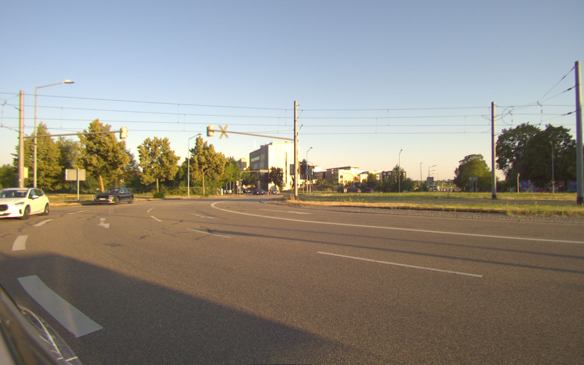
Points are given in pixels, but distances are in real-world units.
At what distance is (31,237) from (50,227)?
2753 millimetres

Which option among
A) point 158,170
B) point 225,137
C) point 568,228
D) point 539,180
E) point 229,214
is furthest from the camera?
point 539,180

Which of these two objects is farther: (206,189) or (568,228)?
(206,189)

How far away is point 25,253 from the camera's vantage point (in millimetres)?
7206

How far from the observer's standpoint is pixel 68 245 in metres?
8.19

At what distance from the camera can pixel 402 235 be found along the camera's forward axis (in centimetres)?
876

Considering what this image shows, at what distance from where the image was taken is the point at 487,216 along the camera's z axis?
12633 millimetres

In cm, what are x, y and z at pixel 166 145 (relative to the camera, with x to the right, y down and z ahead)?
(-1814, -523, 4562)

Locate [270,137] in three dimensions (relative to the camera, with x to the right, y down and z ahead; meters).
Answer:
(-1.50, -3.75, 26.46)

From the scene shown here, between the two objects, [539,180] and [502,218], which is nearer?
[502,218]

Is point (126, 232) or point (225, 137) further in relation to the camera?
point (225, 137)

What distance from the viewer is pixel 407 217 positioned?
1340 cm

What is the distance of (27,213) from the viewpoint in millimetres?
15088

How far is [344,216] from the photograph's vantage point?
14165mm

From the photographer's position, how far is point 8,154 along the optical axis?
35.4 m

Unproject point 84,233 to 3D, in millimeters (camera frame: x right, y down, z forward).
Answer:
(-6937, 1725, 10372)

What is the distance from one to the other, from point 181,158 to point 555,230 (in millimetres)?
43639

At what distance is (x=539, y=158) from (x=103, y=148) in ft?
276

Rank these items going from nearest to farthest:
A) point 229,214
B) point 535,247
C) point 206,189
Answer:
1. point 535,247
2. point 229,214
3. point 206,189

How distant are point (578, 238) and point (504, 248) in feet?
9.45

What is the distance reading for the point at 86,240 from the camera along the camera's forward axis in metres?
8.99

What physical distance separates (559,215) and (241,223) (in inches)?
500

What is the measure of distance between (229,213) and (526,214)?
13786 mm
